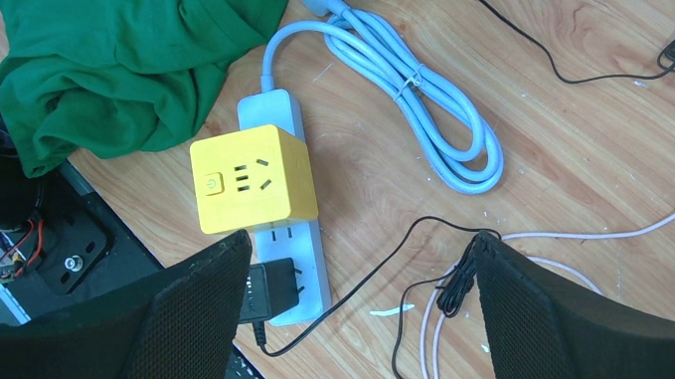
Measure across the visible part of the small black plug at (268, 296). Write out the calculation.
Real size ≈ 3.4 cm
Opposite edges: (265, 263), (270, 318)
Size in the image = √((270 − 265)² + (318 − 263)²) = 55 px
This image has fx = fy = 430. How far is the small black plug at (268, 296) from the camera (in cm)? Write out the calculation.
Distance from the camera = focal length × real size / size in the image = 430 × 3.4 / 55 = 26.6 cm
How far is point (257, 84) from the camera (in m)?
0.36
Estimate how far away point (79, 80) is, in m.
0.33
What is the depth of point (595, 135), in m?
0.30
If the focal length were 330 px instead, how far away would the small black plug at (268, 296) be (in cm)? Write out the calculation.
Distance from the camera = focal length × real size / size in the image = 330 × 3.4 / 55 = 20.4 cm
